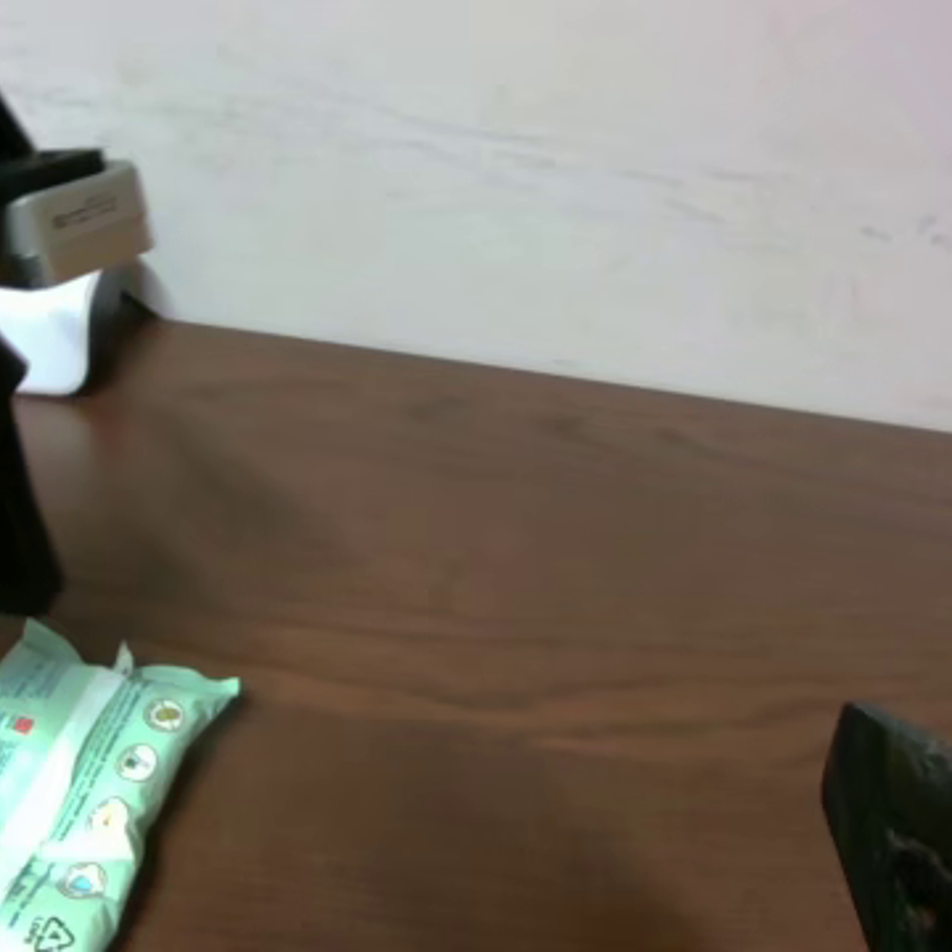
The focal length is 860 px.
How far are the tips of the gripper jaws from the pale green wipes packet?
0.197 meters

